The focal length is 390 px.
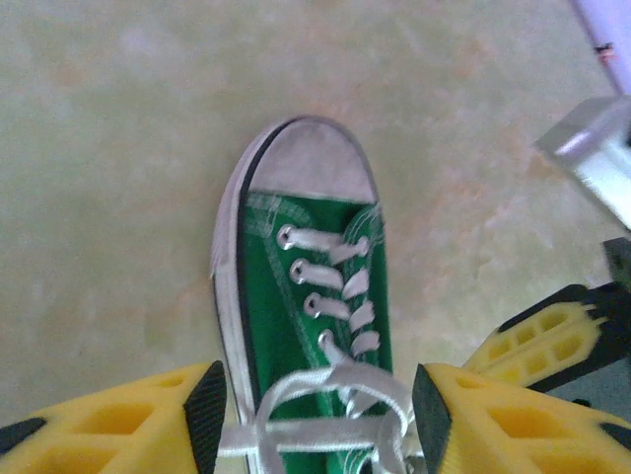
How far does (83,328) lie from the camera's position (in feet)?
0.527

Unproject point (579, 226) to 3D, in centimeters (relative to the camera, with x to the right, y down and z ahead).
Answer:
(26.3, -1.0, 38.2)

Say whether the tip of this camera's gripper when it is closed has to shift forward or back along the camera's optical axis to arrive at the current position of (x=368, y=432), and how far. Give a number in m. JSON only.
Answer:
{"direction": "forward", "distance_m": 0.046}

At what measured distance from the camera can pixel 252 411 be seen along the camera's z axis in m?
0.161

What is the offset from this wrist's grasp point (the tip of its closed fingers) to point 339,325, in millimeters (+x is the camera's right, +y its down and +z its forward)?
(9, 8, 71)

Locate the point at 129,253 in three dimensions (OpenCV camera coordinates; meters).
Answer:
(-0.086, 0.008, 0.178)

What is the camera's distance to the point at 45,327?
155mm

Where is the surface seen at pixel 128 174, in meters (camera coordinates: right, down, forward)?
(-0.091, -0.031, 0.189)

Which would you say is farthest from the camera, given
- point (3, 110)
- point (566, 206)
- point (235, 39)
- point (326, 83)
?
point (566, 206)

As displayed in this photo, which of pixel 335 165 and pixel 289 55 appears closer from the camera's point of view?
pixel 335 165

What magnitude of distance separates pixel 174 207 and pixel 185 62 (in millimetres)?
91

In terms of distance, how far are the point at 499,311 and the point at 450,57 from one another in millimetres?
237

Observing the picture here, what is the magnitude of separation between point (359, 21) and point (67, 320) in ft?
0.965

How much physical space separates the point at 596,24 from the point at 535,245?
1.610 feet

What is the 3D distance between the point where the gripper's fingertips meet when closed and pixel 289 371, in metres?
0.078

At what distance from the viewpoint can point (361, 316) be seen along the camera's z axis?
0.546 feet

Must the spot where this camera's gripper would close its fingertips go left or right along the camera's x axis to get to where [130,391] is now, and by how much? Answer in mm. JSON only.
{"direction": "left", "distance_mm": 37}

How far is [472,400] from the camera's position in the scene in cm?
7.0

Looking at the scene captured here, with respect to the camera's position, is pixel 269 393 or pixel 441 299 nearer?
pixel 269 393

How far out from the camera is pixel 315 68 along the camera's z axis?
27.2cm

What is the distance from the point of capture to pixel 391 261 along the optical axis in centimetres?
25.2

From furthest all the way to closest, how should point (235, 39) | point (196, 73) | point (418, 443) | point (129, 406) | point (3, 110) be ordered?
point (235, 39)
point (196, 73)
point (3, 110)
point (418, 443)
point (129, 406)

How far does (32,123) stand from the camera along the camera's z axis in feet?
0.573

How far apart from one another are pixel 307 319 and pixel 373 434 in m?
0.056

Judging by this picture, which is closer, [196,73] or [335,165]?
[335,165]

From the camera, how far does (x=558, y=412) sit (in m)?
0.066

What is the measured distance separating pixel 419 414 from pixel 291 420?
8.3cm
